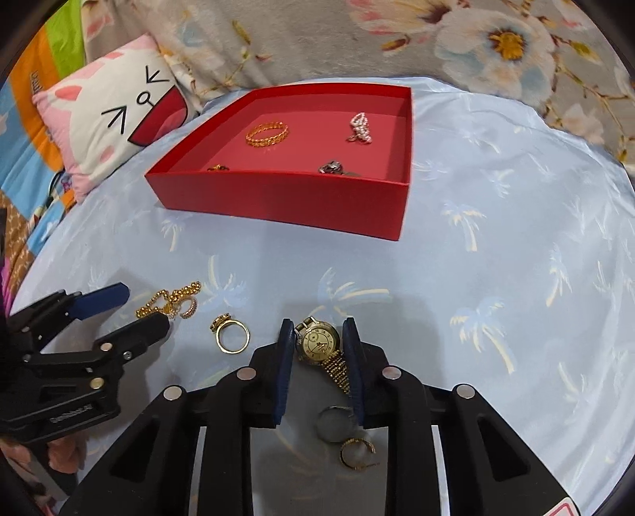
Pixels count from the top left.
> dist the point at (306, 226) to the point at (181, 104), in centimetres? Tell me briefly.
I'd say 55.3 cm.
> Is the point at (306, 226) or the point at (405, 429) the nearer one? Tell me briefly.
That would be the point at (405, 429).
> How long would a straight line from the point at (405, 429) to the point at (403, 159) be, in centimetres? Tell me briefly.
It comes to 23.7 cm.
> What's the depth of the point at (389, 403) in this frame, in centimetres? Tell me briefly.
The depth is 6.5 cm.
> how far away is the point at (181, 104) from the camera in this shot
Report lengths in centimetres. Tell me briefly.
Around 43.5 cm.
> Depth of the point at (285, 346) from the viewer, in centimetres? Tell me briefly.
Close to 9.4 cm.
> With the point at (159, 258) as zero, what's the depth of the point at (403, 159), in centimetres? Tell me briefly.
Around 3.8 cm, I think.
